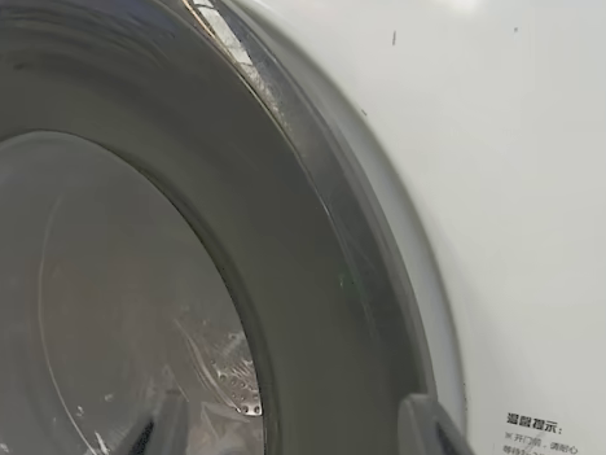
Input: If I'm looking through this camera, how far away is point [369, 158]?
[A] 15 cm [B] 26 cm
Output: B
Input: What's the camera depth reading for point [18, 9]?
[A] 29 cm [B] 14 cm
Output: A
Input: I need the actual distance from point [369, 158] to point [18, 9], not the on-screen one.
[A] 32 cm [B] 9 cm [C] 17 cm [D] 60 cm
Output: C
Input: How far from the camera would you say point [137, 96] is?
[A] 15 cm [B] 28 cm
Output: B
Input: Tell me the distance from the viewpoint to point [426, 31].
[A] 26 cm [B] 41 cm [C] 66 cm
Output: A
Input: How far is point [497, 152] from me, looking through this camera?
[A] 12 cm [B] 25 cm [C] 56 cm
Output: B
